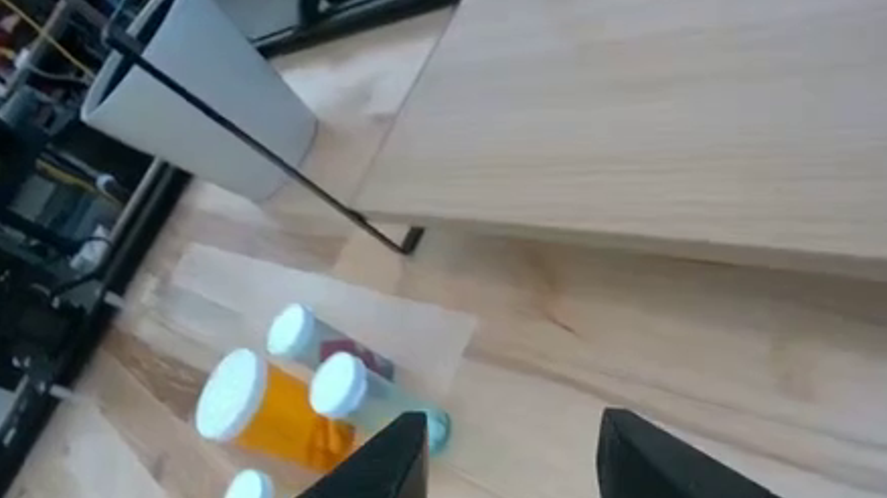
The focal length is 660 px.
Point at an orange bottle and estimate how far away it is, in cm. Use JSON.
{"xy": [254, 413], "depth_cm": 29.0}
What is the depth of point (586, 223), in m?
0.230
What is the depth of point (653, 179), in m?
0.220
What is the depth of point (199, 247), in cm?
59.7
